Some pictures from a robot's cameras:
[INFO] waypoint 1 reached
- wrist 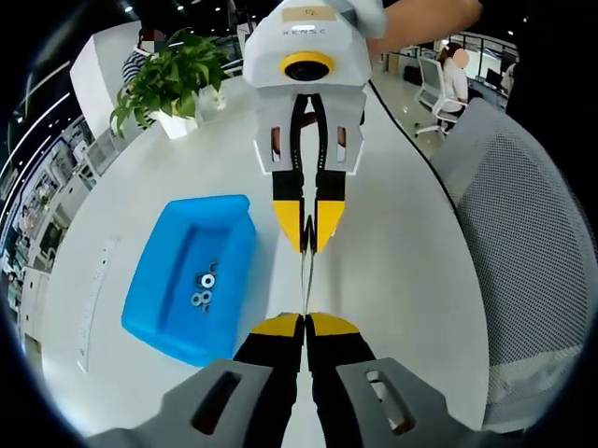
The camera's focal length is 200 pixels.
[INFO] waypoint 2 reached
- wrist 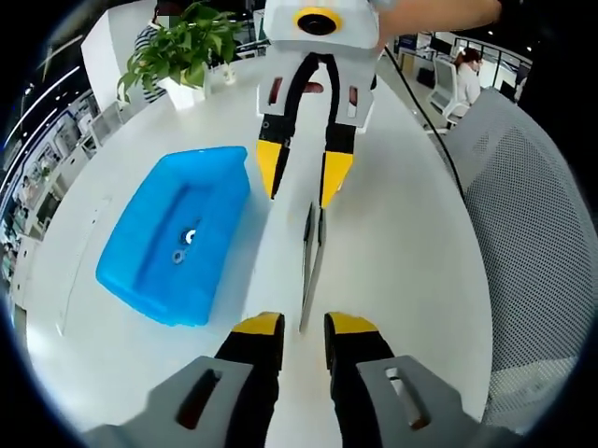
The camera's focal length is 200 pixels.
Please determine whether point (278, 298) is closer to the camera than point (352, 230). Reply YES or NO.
YES
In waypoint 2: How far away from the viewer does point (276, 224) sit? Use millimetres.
That's 186 millimetres.
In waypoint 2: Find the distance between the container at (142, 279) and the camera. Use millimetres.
Maybe 150 millimetres.
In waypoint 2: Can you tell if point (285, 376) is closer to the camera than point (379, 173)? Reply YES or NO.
YES
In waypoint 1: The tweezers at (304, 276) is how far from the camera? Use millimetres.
It's roughly 191 millimetres from the lens.
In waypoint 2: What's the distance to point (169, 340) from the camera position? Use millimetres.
It's roughly 121 millimetres from the lens.
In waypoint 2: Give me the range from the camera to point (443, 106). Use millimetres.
1204 millimetres.
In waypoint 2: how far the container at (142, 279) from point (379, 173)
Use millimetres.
About 296 millimetres apart.
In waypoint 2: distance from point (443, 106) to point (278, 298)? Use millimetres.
I get 2009 millimetres.
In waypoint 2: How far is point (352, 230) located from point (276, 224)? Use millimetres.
Roughly 71 millimetres in a straight line.
